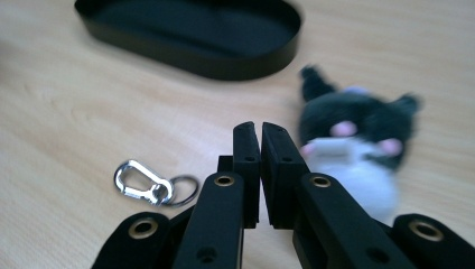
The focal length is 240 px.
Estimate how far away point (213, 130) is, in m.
0.207
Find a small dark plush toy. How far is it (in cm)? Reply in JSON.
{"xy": [355, 128], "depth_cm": 15.3}
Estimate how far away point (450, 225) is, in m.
0.153
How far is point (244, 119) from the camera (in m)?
0.214
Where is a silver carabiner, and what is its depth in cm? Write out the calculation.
Location: (149, 194)
Edge pixels: (136, 197), (152, 170)
Span in the image = √((152 − 136)² + (197 − 170)²) = 31 px
True span ≈ 2.2 cm
Distance from the camera = focal length × true span ÷ span in the image = 240 × 2.2 ÷ 31 = 17.0 cm
